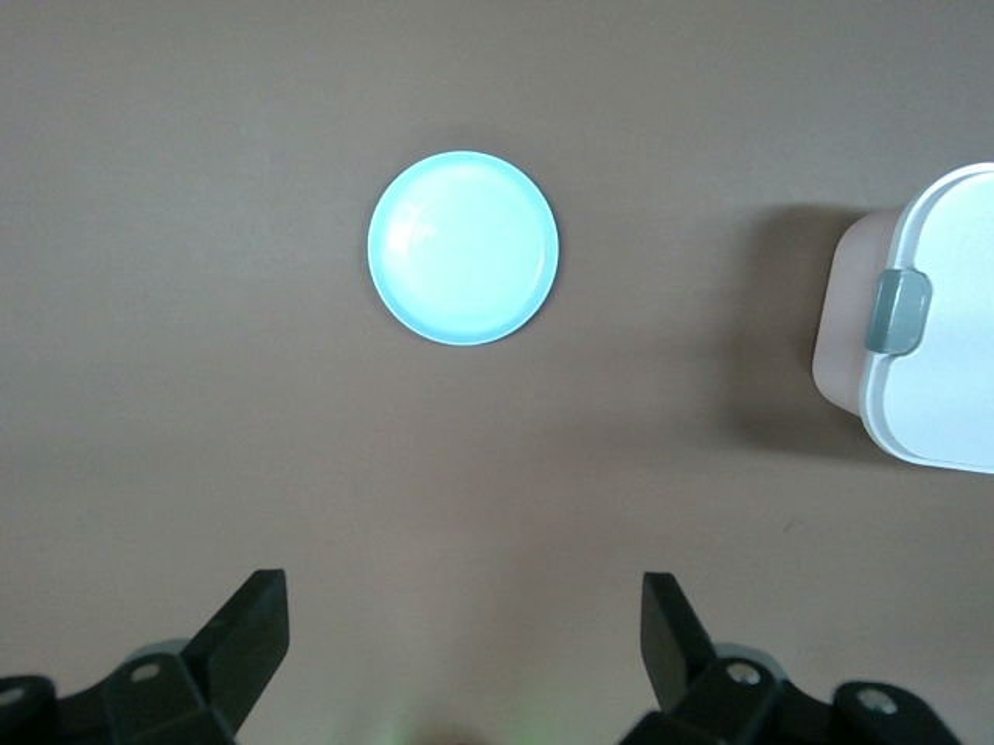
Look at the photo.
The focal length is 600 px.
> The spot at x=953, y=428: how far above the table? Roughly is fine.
15cm
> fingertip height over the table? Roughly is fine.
46cm
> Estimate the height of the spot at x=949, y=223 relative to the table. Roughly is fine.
15cm
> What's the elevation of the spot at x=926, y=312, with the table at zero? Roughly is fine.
16cm
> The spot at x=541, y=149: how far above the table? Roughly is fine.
0cm
